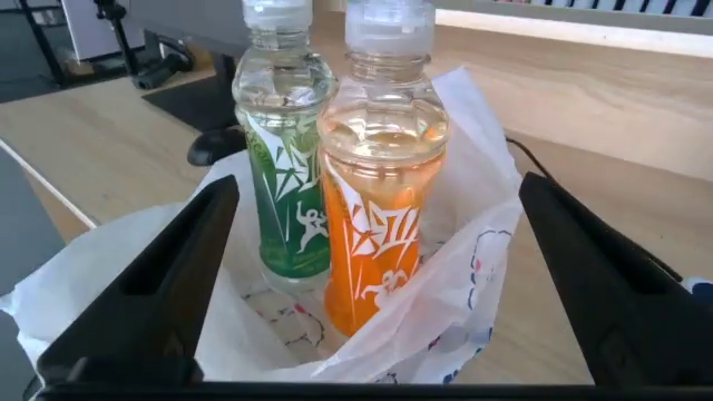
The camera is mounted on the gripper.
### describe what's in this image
Two drink bottles, one with a green label and one with an orange label, stand in an open white plastic bag on a wooden desk, with black gripper fingers on either side.

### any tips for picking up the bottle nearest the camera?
Grip it gently around the body and keep it upright, making sure the fingers don't snag the plastic around it.

### Depth to the bag at <468, 290>, please. Give it in inches.
It's about 10 inches away.

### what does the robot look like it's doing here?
bagging or unbagging drink bottles

### How much is the distance from the green bottle at <284, 178> to the orange bottle at <384, 212>? Give it in inches.
I get 3 inches.

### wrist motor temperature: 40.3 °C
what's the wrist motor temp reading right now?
The wrist motor is reading 40.3 °C.

